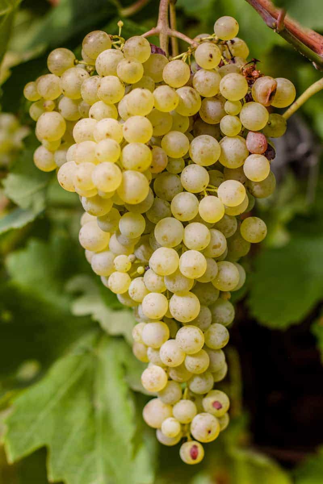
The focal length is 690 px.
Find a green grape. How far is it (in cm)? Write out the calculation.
Position in the image: (233, 151)
Opposite edges: (231, 167), (235, 136)
Apparent span = √((235 − 231)² + (167 − 136)²) = 31 px
Real span ≈ 1.5 cm
Distance = focal length × real span / apparent span = 690 × 1.5 / 31 = 33.4 cm
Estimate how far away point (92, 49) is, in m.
0.335
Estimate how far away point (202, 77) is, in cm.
32.4
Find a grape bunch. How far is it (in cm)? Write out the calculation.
Position in the image: (166, 200)
Opposite edges: (143, 37), (197, 460)
Apparent span = √((197 − 143)² + (460 − 37)²) = 426 px
Real span ≈ 20.5 cm
Distance = focal length × real span / apparent span = 690 × 20.5 / 426 = 33.2 cm
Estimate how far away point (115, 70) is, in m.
0.322
